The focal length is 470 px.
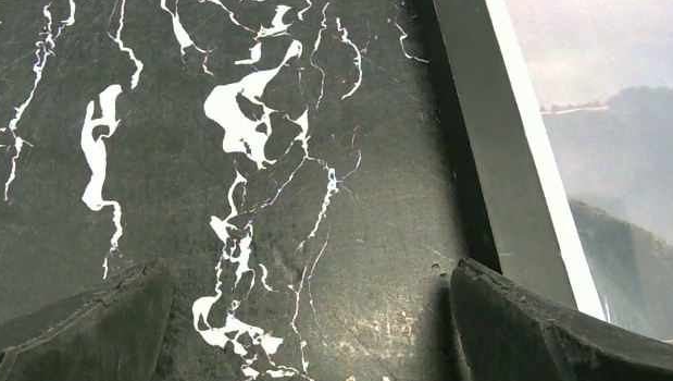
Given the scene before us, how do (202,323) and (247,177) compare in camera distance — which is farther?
(247,177)

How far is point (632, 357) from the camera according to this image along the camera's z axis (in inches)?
2.80

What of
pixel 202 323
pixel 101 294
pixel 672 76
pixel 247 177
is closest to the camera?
pixel 101 294

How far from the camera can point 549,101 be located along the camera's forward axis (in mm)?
188

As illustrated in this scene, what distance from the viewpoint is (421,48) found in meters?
0.197

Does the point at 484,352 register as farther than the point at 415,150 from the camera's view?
No

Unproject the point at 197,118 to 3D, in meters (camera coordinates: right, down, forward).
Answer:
(-0.053, -0.027, 0.178)

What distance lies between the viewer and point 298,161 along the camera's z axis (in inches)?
6.81

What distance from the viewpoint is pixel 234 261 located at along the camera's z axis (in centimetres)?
15.7

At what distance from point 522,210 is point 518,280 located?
2.6 centimetres

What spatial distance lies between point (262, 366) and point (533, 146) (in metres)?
0.124

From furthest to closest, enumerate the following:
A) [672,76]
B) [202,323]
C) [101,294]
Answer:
[672,76]
[202,323]
[101,294]

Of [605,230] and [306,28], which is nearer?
[605,230]

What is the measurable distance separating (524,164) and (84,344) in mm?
151

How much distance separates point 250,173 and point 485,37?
11.3cm

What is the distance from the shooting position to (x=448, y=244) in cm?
16.3

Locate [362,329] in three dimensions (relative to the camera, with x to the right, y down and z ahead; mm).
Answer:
(8, 45, 150)

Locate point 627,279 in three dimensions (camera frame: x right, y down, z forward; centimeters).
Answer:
(9.8, 3.0, 16.0)

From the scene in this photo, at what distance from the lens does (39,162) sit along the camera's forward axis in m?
0.167

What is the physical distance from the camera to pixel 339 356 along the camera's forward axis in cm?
14.6

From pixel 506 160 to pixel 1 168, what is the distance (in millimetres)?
185

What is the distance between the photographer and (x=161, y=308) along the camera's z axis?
135mm

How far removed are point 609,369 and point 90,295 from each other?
0.337 feet
